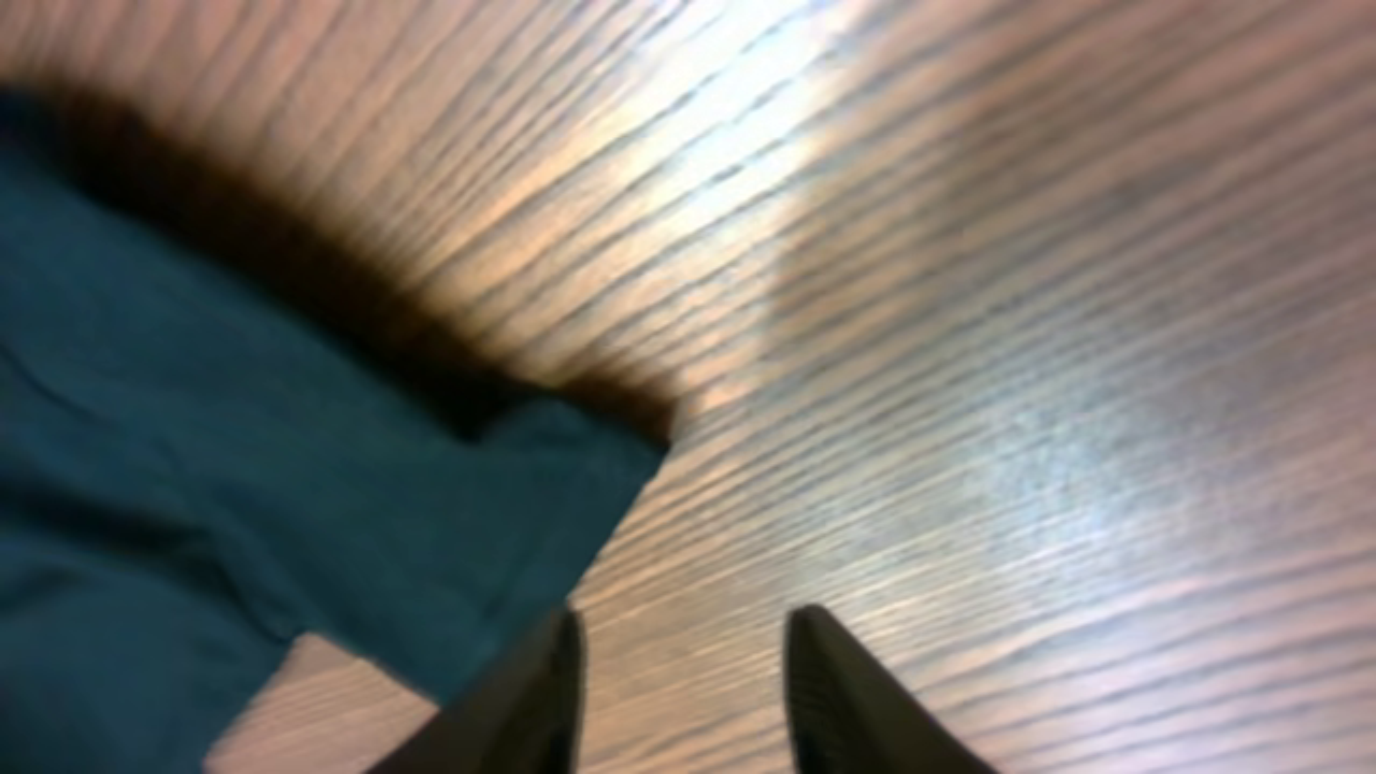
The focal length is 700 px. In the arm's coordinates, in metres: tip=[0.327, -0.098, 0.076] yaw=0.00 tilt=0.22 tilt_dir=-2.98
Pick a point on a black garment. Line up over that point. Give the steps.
Black garment: at (250, 504)
Where the gripper would land: (760, 375)
Error right in the picture ≈ -0.161 m
Error up in the picture ≈ -0.063 m
Picture right, in the arm's axes = (cos(yaw), sin(yaw)) = (cos(0.00), sin(0.00)) = (1.000, 0.000)
Picture up, in the arm's axes = (-sin(yaw), cos(yaw)) = (0.000, 1.000)
Move = error right × picture right + error up × picture up = -0.161 × (1.000, 0.000) + (-0.063) × (0.000, 1.000) = (-0.161, -0.063) m
Target = tip + move = (0.327, -0.098) + (-0.161, -0.063) = (0.166, -0.161) m
Length of the move = √((-0.161)² + (-0.063)²) = 0.173 m
Lined up already (within 0.02 m)? 0.173 ≥ 0.02, so no
